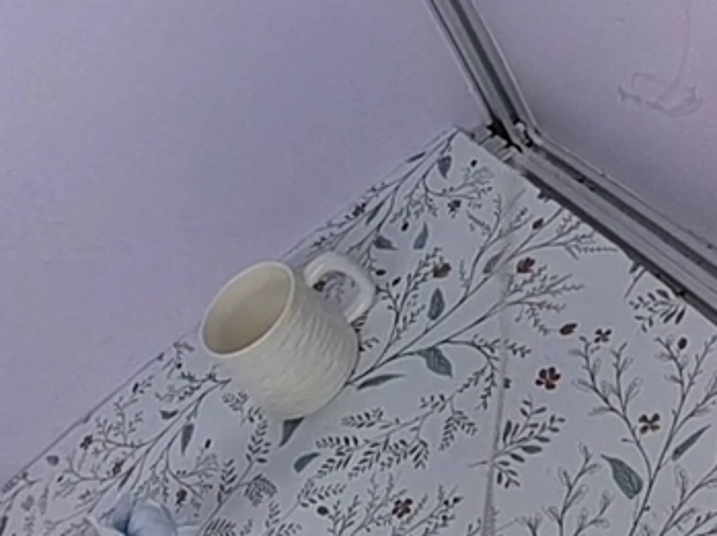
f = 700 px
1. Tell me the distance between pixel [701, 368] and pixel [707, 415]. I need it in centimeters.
About 3.3 cm, straight-line.
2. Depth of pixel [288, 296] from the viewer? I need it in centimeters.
Around 49.7 cm.
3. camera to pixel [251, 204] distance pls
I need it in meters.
0.660 m, roughly.
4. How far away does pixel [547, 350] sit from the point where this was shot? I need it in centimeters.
About 45.5 cm.
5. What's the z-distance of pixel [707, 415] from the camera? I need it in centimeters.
Depth: 36.1 cm.
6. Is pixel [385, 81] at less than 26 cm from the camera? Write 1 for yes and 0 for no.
0
